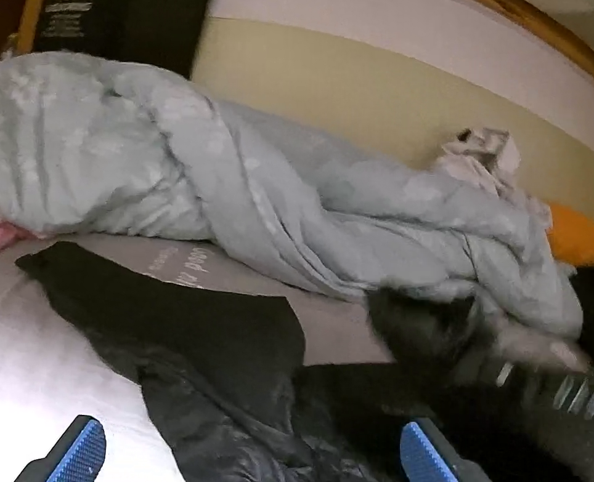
Figure out whether the spot at 60,213 or the spot at 403,140 is nearer the camera.
a. the spot at 60,213
b. the spot at 403,140
a
Figure out whether the spot at 336,477 or the spot at 233,328 is nearer the camera.
a. the spot at 233,328
b. the spot at 336,477
b
Between the spot at 403,140 and the spot at 336,477, how far is it?
a. 91.7 cm
b. 41.3 cm
c. 27.7 cm
d. 61.5 cm
a
Checking: how far is the spot at 292,370 from my camera right now?
a. 61.8 cm
b. 12.9 cm
c. 28.3 cm
c
camera to the spot at 66,394 distance pls
a. 9.3 cm
b. 15.2 cm
c. 25.1 cm
c
Find the distance between the spot at 93,393 and the camera.
a. 26.4 cm
b. 102.8 cm
c. 52.1 cm
a
Any idea how far the spot at 93,393 is from the spot at 233,328?
a. 7.3 cm
b. 13.9 cm
b
